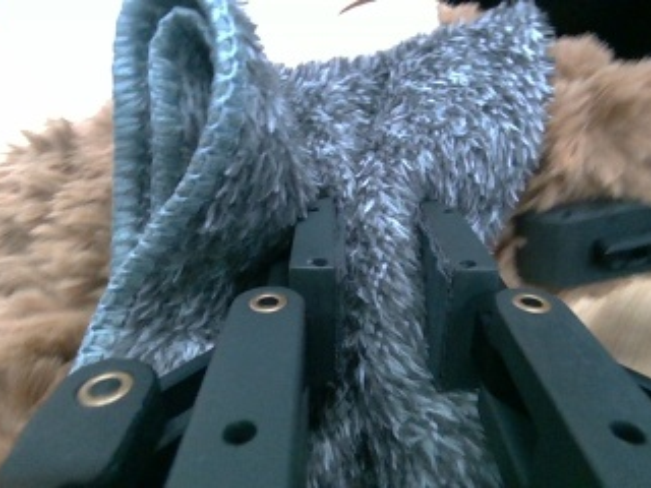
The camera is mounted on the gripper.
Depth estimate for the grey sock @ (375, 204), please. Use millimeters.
99
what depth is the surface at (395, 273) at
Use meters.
0.091
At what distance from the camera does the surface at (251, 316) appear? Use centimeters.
7.1
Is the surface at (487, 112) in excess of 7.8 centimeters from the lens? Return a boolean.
True
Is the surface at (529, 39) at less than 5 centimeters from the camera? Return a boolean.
False
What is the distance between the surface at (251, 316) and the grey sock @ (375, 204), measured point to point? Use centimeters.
4.2
